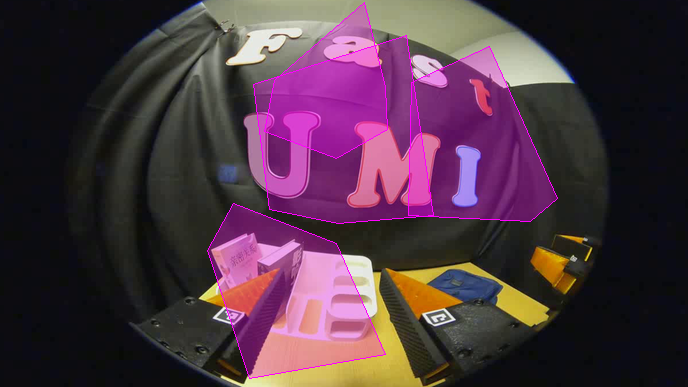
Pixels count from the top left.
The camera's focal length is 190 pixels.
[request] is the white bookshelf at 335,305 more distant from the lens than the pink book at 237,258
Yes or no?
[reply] No
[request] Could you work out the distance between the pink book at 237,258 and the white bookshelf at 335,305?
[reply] Estimated: 25.4 cm.
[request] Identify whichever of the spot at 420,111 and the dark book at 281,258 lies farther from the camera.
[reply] The spot at 420,111 is further.
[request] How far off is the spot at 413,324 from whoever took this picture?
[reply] Roughly 6.3 cm.
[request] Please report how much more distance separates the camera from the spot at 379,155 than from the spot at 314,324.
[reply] The gap is 20.0 cm.
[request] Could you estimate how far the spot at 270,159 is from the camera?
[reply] The spot at 270,159 sits about 53.4 cm away.
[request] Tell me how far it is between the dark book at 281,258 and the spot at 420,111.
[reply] About 65.8 cm, straight-line.
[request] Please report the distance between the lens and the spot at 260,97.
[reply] 48.8 cm from the camera.
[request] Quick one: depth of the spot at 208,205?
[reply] Approximately 52.3 cm.
